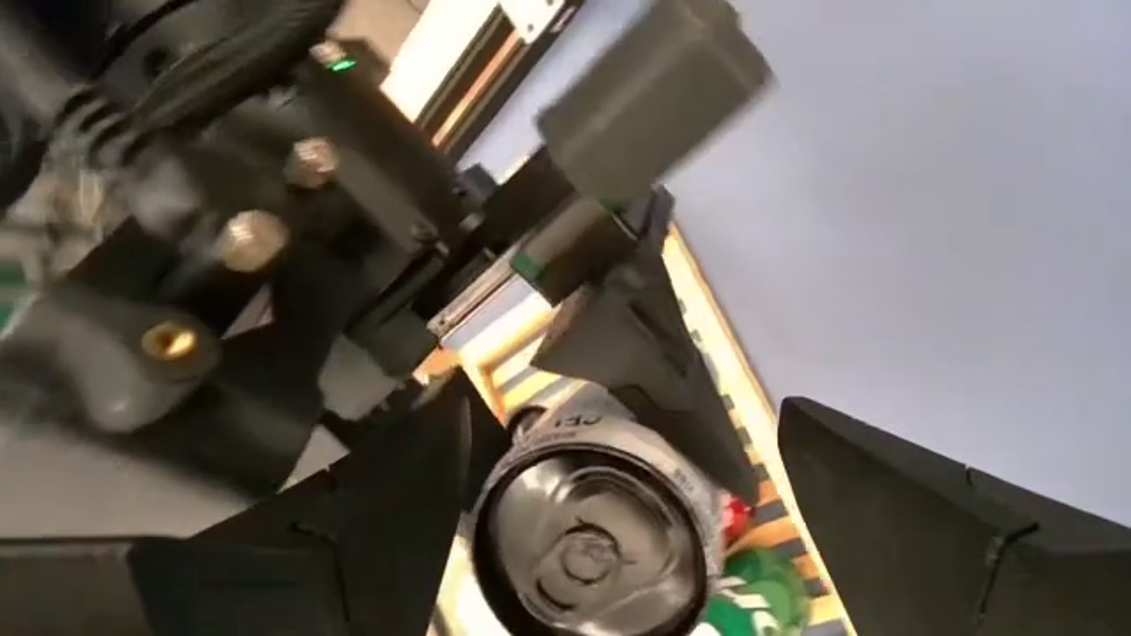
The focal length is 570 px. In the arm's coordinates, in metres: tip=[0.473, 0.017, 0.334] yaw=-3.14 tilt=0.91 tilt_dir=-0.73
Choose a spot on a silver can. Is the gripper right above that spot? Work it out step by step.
Silver can: at (598, 511)
Spot straight below the gripper: (687, 426)
Error right in the picture ≈ -0.015 m
Error up in the picture ≈ -0.019 m
Picture right, in the arm's axes = (cos(yaw), sin(yaw)) = (cos(-3.14), sin(-3.14)) = (-1.000, -0.002)
Picture up, in the arm's axes = (-sin(yaw), cos(yaw)) = (0.002, -1.000)
Move = error right × picture right + error up × picture up = -0.015 × (-1.000, -0.002) + (-0.019) × (0.002, -1.000) = (0.015, 0.019) m
Goal = tip + move = (0.473, 0.017) + (0.015, 0.019) = (0.488, 0.036) m
Length of the move = √(0.015² + 0.019²) = 0.024 m
Lined up (within 0.02 m)? 0.024 ≥ 0.02, so no
